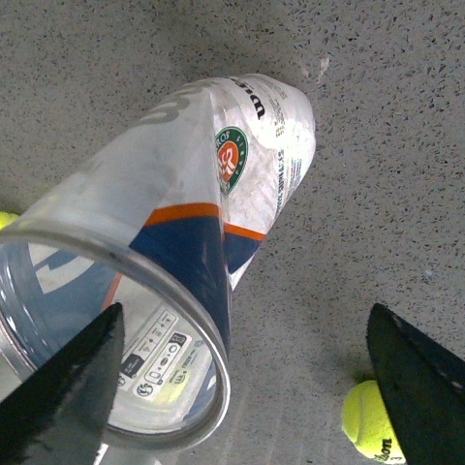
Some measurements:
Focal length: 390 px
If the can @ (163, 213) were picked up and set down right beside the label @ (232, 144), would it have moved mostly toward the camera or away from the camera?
away from the camera
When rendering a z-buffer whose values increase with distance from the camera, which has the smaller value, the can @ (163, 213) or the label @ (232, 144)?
the can
